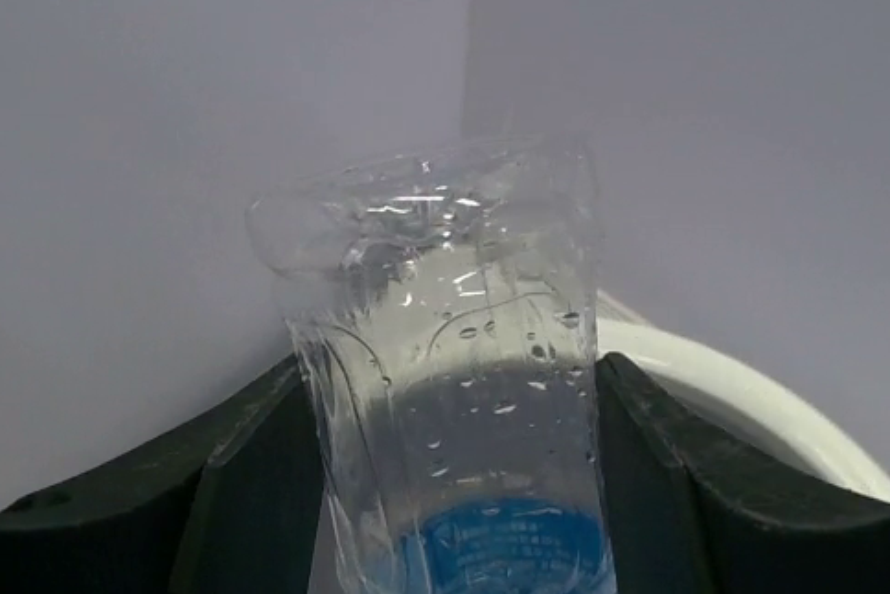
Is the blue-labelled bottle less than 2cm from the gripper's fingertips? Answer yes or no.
no
